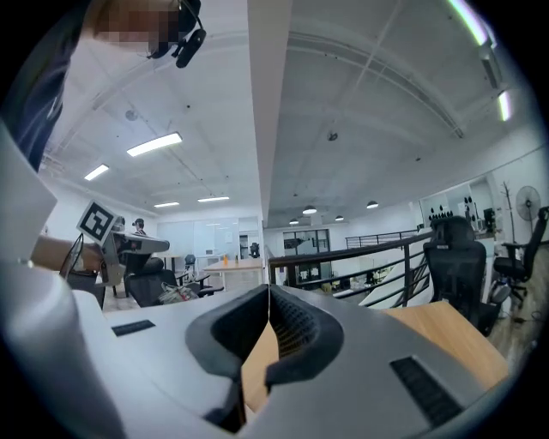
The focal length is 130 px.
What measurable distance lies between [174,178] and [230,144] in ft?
8.951

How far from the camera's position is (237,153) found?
10.716ft

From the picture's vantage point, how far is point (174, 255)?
15.413 ft

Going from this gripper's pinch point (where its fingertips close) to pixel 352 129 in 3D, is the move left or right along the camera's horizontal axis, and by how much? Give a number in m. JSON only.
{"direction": "right", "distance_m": 1.947}

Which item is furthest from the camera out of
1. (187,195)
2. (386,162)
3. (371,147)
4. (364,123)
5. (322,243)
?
(322,243)

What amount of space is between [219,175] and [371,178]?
19.852ft

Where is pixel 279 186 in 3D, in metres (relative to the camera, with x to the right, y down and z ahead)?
(0.270, -1.428, 5.298)

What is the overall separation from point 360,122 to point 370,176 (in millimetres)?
3088

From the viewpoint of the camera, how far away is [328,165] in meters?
3.975

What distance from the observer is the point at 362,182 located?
483.0 cm

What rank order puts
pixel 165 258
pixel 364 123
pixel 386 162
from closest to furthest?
pixel 364 123 → pixel 386 162 → pixel 165 258

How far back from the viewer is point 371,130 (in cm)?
236.7

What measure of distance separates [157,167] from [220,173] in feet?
6.992

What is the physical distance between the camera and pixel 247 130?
8.371 feet

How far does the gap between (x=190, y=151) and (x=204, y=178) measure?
1.529 metres

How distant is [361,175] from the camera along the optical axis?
14.508 feet

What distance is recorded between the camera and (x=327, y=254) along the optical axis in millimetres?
968

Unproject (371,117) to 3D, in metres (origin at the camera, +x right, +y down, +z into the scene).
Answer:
(2.220, -2.304, 2.005)

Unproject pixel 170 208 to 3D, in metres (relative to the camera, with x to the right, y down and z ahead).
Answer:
(-4.981, -0.573, 5.312)

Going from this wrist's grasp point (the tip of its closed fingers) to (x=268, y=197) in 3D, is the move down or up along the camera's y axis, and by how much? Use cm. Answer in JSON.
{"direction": "up", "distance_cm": 56.0}

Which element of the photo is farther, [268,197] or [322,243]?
[322,243]

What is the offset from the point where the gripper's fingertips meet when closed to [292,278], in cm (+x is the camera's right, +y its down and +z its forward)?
(16.3, 39.5, 83.9)

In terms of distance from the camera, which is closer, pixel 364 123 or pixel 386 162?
pixel 364 123

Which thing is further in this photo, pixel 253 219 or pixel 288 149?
pixel 253 219

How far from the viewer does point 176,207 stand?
535.3 cm

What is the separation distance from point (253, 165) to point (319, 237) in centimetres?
578.2

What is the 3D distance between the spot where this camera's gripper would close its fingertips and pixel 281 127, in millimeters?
3211
